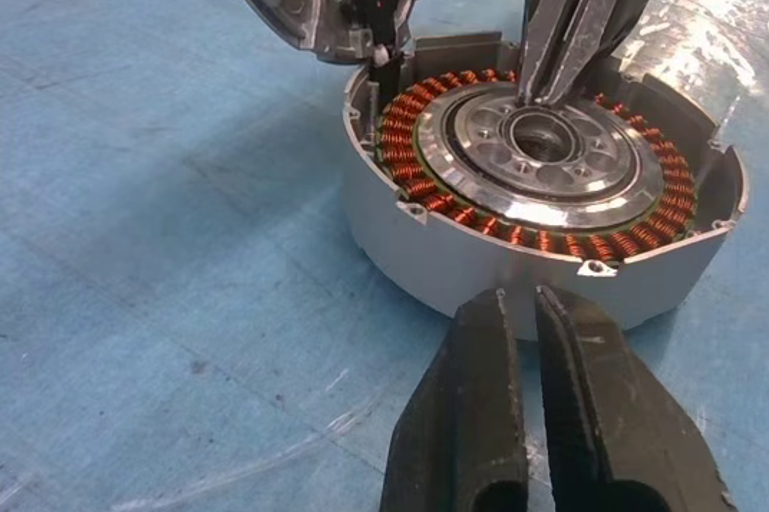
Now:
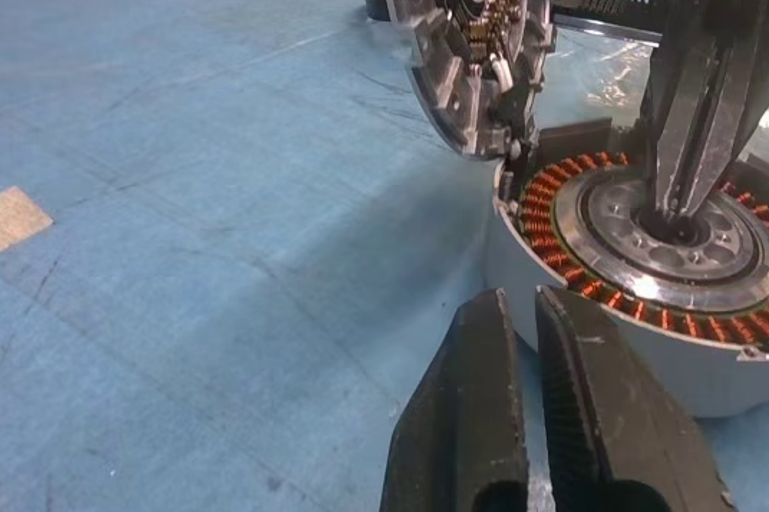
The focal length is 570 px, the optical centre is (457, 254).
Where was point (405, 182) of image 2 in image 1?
[285, 104]
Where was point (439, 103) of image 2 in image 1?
out of view
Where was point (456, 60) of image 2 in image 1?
out of view
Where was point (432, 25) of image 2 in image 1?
out of view
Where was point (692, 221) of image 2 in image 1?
[568, 138]
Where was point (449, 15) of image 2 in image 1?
out of view
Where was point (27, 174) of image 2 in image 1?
out of view
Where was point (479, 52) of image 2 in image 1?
out of view
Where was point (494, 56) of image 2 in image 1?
out of view
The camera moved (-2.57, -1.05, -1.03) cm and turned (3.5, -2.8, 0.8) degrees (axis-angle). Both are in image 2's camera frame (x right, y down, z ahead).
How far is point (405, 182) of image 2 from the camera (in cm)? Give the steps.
Match in image 1: (285, 104)
Lens distortion: small
With the camera's turn undone = (285, 104) rotated by (-3.5, 2.8, -0.8) degrees = (315, 145)
Parallax in x = 315 - 405 = -90 px
Pixels from centre = 315 - 457 = -142 px
Depth = (focal length · move right - pixels from centre · move ahead) / parallax = (570 · (-2.57) - (-142) · (-1.03)) / (-90) = (-1464.9 - 146.26) / (-90) = -1611.16 / (-90) = 17.9 cm
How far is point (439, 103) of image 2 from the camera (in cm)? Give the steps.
Match in image 1: out of view, so can't triangulate
Depth by eye ≈ 10.7 cm
